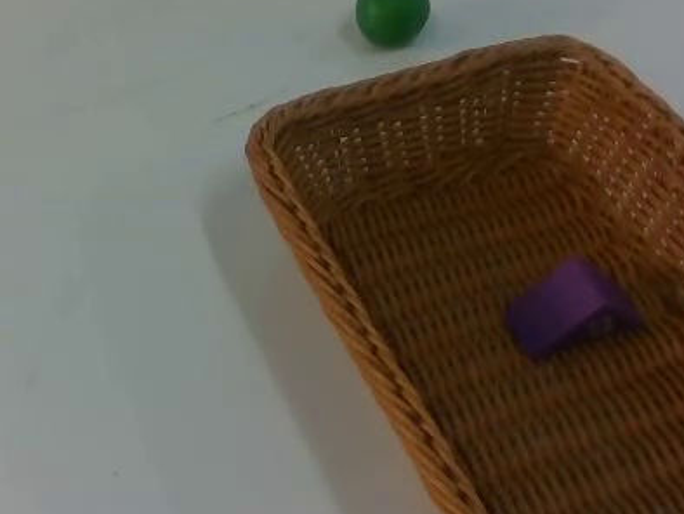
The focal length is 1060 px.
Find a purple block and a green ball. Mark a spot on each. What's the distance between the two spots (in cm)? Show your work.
Purple block: pixel (577, 304), depth ≈ 48.1 cm
Green ball: pixel (391, 6), depth ≈ 64.3 cm
Offset in the image plane ≈ 19.0 cm
Depth offset = 64.3 − 48.1 = 16.2 cm
Distance = √(offset in the image plane² + depth offset²) = √(19.0² + 16.2²) = 25.0 cm
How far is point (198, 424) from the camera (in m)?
0.485
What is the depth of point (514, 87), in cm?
56.2
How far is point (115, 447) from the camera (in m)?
0.479
